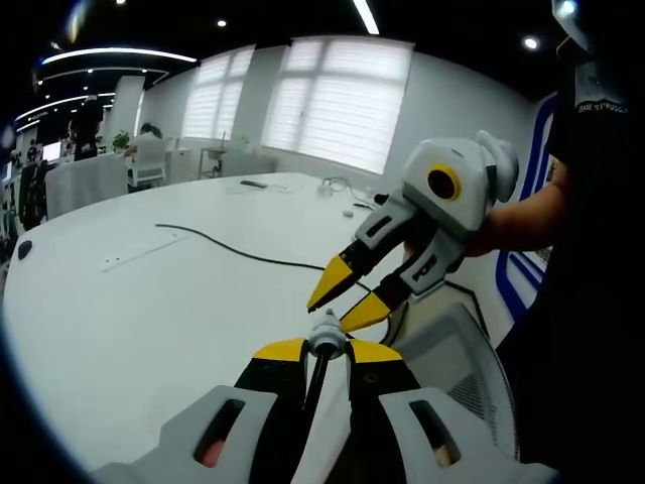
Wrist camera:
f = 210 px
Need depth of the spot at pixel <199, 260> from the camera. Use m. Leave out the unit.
0.45
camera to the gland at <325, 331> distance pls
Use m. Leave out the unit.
0.11
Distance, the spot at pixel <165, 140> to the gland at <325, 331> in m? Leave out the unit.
3.23
